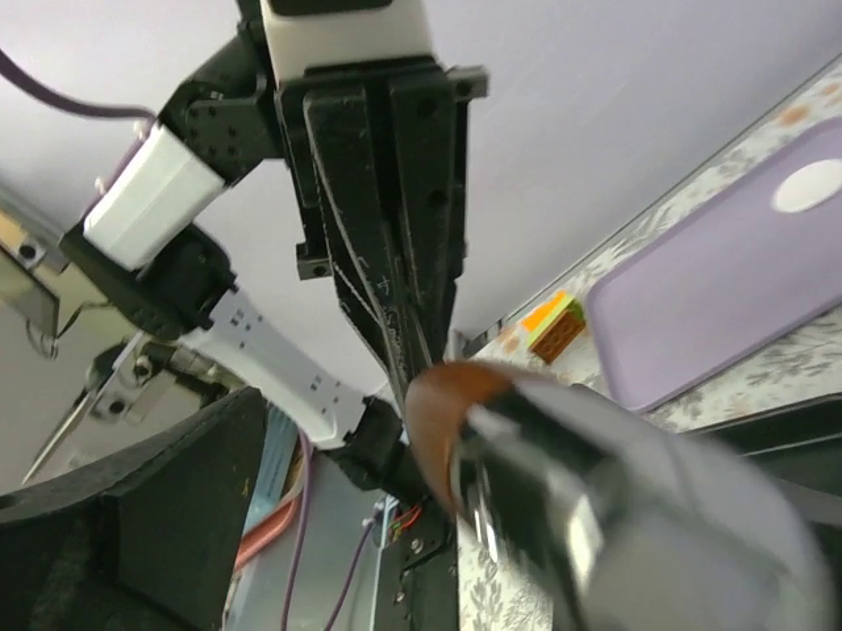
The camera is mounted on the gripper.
By how much should the gripper move forward to bring its tips level with the black tray at (837, 441)? Answer: Approx. 9.3 cm.
The black tray at (837, 441), relative to the gripper: left side or right side? Answer: Right.
